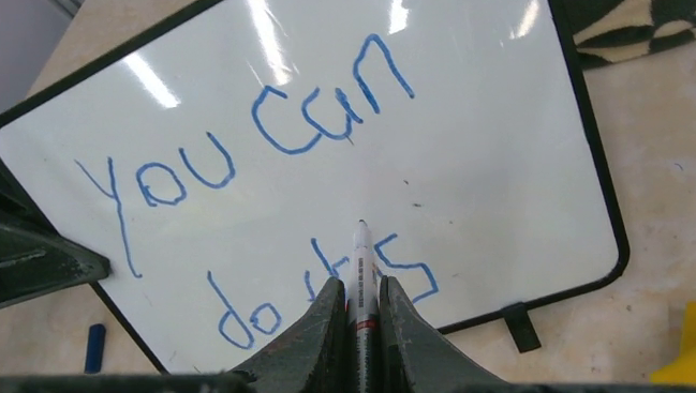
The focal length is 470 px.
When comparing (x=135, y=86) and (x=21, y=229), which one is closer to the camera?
(x=135, y=86)

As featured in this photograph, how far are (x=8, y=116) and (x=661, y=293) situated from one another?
14.57 inches

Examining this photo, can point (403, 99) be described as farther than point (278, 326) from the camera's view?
No

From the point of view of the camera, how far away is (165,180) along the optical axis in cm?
25.5

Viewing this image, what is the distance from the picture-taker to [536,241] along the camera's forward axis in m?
0.238

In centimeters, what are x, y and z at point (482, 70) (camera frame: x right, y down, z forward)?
(6.1, -5.7, 21.0)

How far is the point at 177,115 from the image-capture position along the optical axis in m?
0.239

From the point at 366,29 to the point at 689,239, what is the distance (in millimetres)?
223

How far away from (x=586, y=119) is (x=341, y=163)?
0.390 feet

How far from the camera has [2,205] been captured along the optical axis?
292 mm

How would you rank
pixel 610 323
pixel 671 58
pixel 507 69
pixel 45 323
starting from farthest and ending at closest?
pixel 45 323 > pixel 671 58 > pixel 610 323 > pixel 507 69

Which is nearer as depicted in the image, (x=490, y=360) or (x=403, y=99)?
(x=403, y=99)

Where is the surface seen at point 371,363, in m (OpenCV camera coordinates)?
(0.005, 0.036, 0.098)

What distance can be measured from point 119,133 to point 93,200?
0.153 feet

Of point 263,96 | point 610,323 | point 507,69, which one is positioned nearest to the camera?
point 507,69

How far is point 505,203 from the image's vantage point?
23.3 centimetres

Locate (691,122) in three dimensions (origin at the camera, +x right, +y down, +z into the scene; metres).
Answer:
(0.226, -0.049, 0.292)

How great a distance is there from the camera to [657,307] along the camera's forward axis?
0.249 metres

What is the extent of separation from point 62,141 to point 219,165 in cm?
8.4

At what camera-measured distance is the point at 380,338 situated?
4.22 inches

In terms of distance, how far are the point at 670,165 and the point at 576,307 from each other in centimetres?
11.3

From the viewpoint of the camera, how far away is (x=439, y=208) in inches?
9.41

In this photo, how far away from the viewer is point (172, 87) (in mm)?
234
